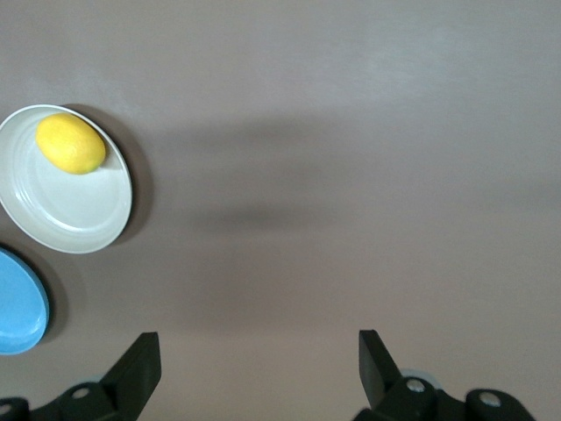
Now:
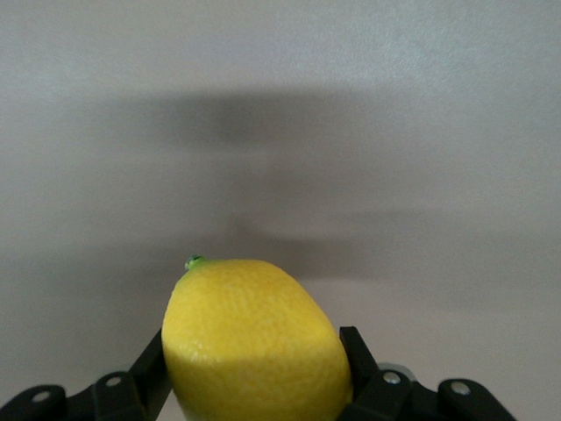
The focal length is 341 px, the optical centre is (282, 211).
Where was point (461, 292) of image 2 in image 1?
[469, 246]
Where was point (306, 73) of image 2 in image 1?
[381, 139]
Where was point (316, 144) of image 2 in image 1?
[387, 173]
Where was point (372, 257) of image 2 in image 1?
[419, 230]
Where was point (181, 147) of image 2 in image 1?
[316, 179]
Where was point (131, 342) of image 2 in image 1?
[278, 293]
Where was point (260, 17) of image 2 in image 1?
[358, 115]
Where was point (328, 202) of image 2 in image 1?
[394, 202]
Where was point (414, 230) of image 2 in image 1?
[440, 213]
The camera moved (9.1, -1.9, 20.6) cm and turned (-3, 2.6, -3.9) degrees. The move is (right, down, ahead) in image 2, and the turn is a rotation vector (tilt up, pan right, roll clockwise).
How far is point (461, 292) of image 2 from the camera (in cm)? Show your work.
Match in image 1: (469, 246)
Lens distortion: small
With the camera's turn undone = (469, 246) rotated by (3, -2.6, 3.9) degrees = (446, 239)
Shift in y = 239 - 292 = -53 px
Pixels from centre = 239 - 211 = 28 px
Depth = (focal length · move down - pixels from centre · move ahead) / shift = (341 · (-1.9) - 28 · 20.6) / (-53) = (-647.9 - 576.8) / (-53) = -1224.7 / (-53) = 23.1 cm
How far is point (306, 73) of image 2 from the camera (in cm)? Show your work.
Match in image 1: (381, 139)
Lens distortion: small
With the camera's turn undone = (381, 139) rotated by (3, -2.6, 3.9) degrees = (371, 128)
Shift in x = 371 - 306 = 65 px
Pixels from centre = 371 - 282 = 89 px
Depth = (focal length · move right - pixels from centre · move ahead) / shift = (341 · 9.1 - 89 · 20.6) / 65 = (3103.1 - 1833.4) / 65 = 1269.7 / 65 = 19.5 cm
